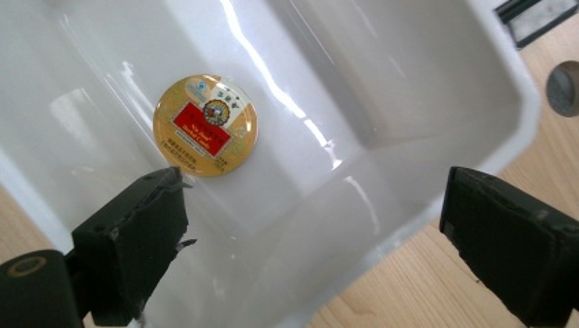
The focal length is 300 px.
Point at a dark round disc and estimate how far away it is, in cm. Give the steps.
Location: (563, 86)
Endpoints: (562, 62), (562, 115)
Span in the image = 115 - 62 = 53 px
Actual span ~ 4.6 cm
Distance = focal length * actual span / span in the image = 300 * 4.6 / 53 = 26.0 cm
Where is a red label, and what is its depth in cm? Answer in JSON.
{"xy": [205, 126], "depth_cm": 20.6}
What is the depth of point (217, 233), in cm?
22.6
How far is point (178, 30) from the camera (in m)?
0.22
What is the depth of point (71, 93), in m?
0.21
